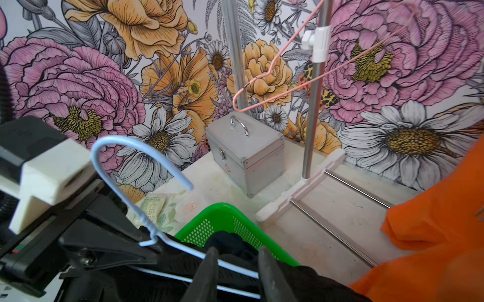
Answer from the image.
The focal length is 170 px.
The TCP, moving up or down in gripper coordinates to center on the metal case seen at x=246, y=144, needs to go 10.4 centimeters down.
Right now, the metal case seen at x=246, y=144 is 42.2 centimeters from the gripper tips.
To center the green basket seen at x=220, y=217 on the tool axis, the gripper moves 4.8 centimeters to the left and 25.1 centimeters down.
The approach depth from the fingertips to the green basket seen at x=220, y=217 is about 28.0 centimeters.
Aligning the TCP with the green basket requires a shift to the left.
